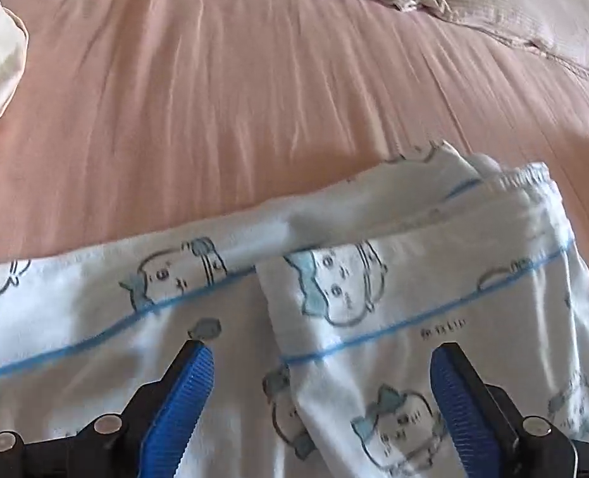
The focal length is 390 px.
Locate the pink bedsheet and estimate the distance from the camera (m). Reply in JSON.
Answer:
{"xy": [198, 116], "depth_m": 0.204}

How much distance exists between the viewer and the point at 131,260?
0.504 ft

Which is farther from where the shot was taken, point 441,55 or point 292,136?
point 441,55

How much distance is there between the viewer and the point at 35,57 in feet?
0.625

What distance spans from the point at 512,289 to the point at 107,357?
7.04 inches

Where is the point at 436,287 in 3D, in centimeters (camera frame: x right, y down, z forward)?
(6.3, 2.1, 16.3)

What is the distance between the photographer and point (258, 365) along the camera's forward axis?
0.149 m

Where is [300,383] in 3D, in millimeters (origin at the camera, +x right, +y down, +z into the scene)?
(2, 54, 138)

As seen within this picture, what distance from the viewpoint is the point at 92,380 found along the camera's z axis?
0.126m

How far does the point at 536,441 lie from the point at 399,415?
3.31 inches

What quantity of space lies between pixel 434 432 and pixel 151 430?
4.60 inches

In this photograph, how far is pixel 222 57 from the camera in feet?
0.760

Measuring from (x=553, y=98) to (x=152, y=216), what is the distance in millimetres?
455

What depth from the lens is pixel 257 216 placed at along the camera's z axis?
0.178 metres

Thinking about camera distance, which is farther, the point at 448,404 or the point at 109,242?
the point at 109,242

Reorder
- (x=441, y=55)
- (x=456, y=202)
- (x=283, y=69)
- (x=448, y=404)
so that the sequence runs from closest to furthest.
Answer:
1. (x=448, y=404)
2. (x=456, y=202)
3. (x=283, y=69)
4. (x=441, y=55)

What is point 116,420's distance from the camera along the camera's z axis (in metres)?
0.072

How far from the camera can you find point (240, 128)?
0.682 feet
